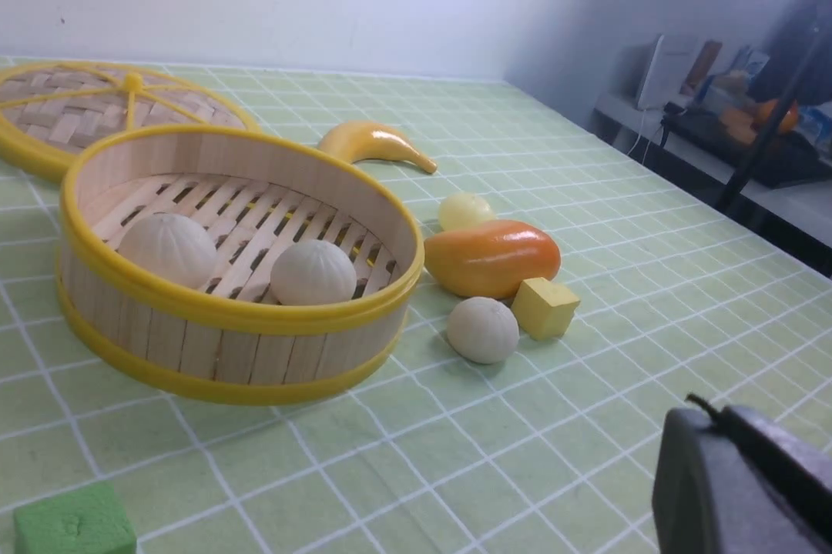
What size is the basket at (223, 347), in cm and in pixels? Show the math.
Real size ≈ 19.4 cm
Edges: (61, 243), (412, 291)
Size in the image = √((412 - 61)² + (291 - 243)²) = 354 px
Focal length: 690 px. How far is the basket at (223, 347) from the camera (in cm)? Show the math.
Depth = focal length · real size / size in the image = 690 · 19.4 / 354 = 37.8 cm
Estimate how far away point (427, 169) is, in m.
0.73
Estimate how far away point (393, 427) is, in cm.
40.9
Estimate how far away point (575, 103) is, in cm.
135.1
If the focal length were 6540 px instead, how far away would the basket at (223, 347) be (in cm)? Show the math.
Depth = focal length · real size / size in the image = 6540 · 19.4 / 354 = 358.4 cm
